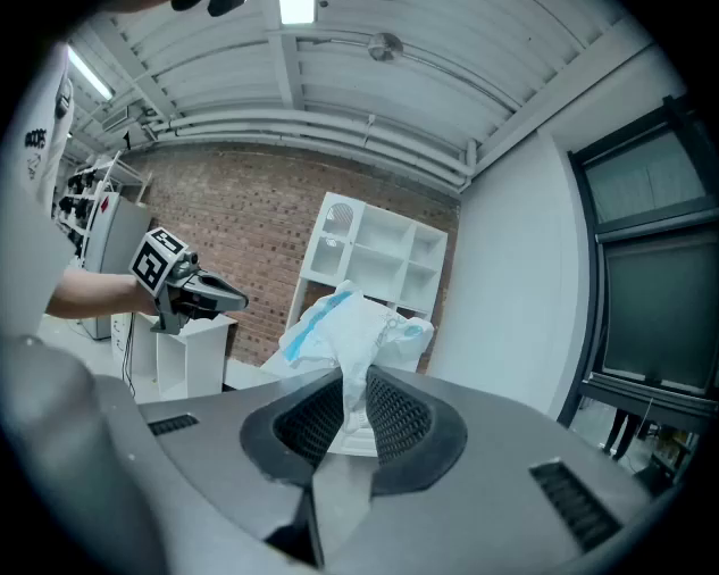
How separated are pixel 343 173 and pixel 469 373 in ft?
6.67

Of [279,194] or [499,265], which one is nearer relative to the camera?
[499,265]

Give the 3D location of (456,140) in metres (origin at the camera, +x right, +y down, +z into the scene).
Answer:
(0.948, -1.442, 1.244)

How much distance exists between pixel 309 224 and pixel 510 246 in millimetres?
1608

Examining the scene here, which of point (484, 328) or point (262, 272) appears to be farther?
point (262, 272)

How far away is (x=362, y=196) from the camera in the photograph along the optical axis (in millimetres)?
1518

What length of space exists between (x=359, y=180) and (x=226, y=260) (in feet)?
4.89

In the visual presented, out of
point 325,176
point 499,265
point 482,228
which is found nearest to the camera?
point 499,265

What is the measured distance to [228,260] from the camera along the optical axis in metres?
1.37

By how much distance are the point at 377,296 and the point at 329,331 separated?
1.27 metres

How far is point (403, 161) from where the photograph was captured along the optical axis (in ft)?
4.55

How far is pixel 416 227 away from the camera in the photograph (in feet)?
4.25

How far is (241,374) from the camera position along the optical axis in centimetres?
133.8

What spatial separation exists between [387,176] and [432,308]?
1345 millimetres

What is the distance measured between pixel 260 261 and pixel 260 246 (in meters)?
0.15

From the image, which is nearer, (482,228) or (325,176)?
(482,228)

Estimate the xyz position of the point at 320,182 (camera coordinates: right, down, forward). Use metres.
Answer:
(-0.369, -1.006, 1.474)

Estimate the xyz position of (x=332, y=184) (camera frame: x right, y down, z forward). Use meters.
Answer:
(-0.260, -0.982, 1.486)

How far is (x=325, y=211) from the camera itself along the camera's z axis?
1.16 meters

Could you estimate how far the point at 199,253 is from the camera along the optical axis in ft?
4.36

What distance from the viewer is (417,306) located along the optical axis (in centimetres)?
124.7

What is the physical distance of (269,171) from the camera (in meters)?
1.42

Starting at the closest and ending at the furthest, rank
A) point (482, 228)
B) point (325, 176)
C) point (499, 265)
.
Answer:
1. point (499, 265)
2. point (482, 228)
3. point (325, 176)
